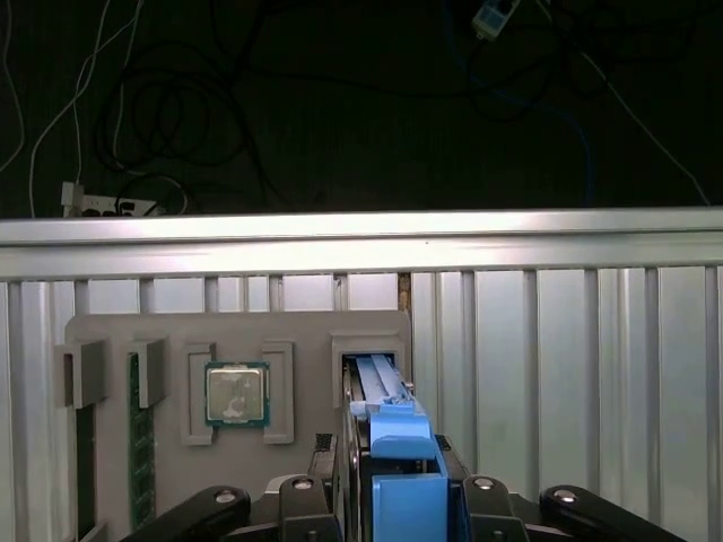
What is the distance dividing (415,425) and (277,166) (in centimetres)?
102.9

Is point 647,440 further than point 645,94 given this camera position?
No

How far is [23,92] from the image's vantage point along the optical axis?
3.506 ft

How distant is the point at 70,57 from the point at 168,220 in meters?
1.111

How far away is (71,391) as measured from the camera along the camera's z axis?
244mm

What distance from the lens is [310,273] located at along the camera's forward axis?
274mm

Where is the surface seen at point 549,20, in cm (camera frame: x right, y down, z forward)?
(46.7, -63.7, 109.9)

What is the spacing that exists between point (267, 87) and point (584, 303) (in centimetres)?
100.4

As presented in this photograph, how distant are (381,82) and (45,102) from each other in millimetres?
815

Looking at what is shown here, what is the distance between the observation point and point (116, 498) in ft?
0.859

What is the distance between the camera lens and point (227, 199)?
1.085 metres

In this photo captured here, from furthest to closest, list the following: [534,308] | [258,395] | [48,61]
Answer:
[48,61], [534,308], [258,395]

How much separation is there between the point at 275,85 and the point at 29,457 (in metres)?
0.997

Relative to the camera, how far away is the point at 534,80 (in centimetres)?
110.6

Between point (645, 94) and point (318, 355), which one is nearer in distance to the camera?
point (318, 355)

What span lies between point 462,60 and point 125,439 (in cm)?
111.9

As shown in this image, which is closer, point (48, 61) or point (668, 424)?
point (668, 424)

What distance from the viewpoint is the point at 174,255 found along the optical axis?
27.1 centimetres

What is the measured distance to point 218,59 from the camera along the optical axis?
107.7cm

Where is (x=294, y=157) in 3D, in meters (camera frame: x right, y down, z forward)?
(-0.164, -0.291, 1.088)

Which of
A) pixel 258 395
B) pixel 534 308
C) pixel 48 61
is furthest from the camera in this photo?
pixel 48 61

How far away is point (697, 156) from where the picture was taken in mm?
1129

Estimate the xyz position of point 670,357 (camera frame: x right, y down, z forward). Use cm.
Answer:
(19.7, 5.1, 28.2)
